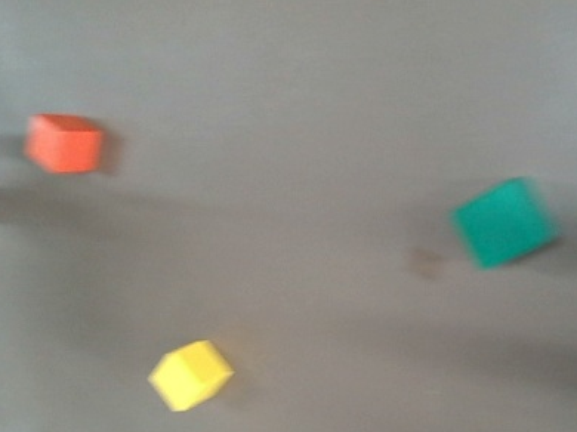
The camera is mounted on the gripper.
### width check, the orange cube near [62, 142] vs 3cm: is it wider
yes

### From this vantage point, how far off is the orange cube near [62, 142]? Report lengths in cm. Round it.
Depth: 63cm.

